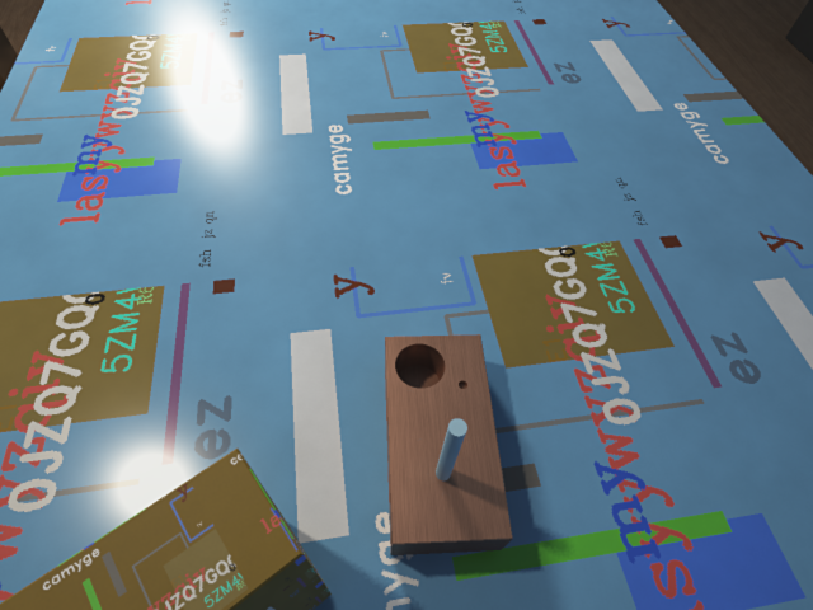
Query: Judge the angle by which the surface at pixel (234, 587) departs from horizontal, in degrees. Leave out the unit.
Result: 0
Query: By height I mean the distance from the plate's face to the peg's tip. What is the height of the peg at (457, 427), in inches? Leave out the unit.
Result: 2.6
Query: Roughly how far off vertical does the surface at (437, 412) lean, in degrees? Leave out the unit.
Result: 90
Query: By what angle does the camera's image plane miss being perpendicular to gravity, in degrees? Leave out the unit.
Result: 35
